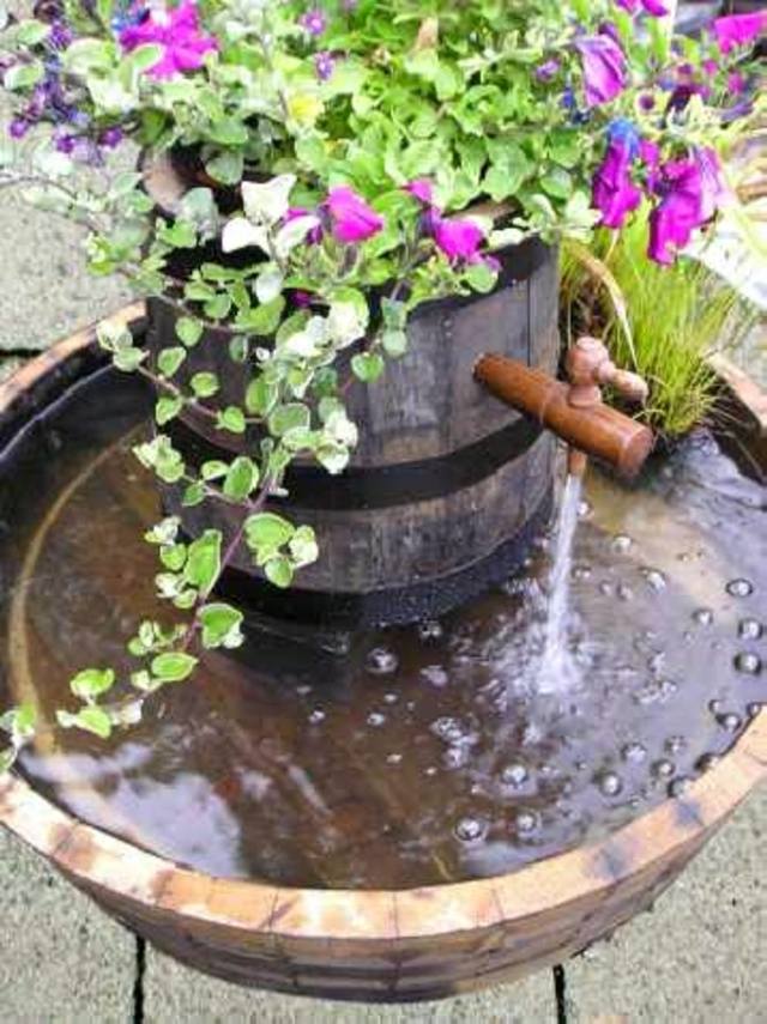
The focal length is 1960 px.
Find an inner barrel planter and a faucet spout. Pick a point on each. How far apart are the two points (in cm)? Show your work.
Inner barrel planter: pixel (405, 455), depth ≈ 144.7 cm
Faucet spout: pixel (575, 405), depth ≈ 137.6 cm
Gap across the image ≈ 12.3 cm
Depth gap = 144.7 − 137.6 = 7.1 cm
Distance = √(gap across the image² + depth gap²) = √(12.3² + 7.1²) = 14.2 cm
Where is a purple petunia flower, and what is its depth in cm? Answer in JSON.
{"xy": [683, 203], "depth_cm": 134.0}
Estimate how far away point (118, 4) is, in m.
1.401
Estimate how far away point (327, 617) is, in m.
1.548
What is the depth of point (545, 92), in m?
1.369
